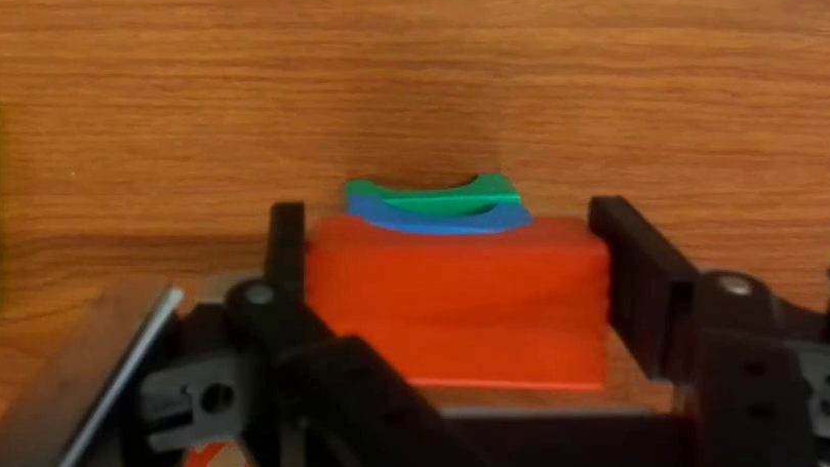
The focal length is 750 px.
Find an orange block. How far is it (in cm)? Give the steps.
Position in the image: (475, 308)
Opposite edges: (454, 385), (457, 236)
Size in the image = √((457 − 454)² + (385 − 236)²) = 149 px
True size ≈ 3.1 cm
Depth = focal length × true size ÷ size in the image = 750 × 3.1 ÷ 149 = 15.6 cm
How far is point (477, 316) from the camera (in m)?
0.155
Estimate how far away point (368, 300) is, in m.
0.156
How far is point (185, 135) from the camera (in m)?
0.294
